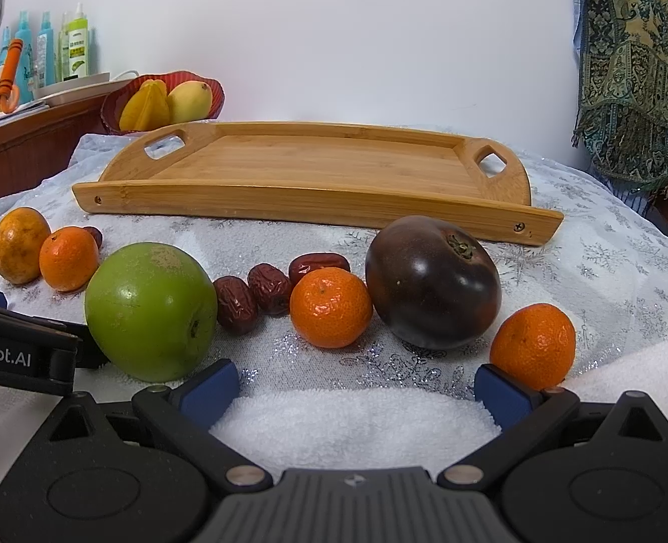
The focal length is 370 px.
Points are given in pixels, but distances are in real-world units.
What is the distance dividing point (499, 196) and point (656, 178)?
0.561 m

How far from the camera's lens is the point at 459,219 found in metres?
0.232

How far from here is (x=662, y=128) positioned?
1.598 feet

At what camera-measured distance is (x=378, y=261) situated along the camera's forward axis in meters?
0.161

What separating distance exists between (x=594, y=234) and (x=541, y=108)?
53.9cm

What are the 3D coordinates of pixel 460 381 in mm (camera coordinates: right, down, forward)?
(55, 48, 153)

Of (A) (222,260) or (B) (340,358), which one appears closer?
(B) (340,358)

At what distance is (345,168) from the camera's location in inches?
13.29

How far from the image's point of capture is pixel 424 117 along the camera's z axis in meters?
0.709

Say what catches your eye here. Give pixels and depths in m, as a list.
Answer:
- bamboo tray (311,159): 0.359 m

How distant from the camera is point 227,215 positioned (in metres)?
0.259

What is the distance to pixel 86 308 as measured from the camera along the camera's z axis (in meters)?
0.131

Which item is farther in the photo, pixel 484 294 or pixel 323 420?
pixel 484 294

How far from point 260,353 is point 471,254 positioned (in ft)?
0.341

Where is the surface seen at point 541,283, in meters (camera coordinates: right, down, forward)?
(0.126, 0.007, 0.202)

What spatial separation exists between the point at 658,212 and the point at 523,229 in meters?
0.562

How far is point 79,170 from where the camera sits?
0.405 meters

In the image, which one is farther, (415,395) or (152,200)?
(152,200)
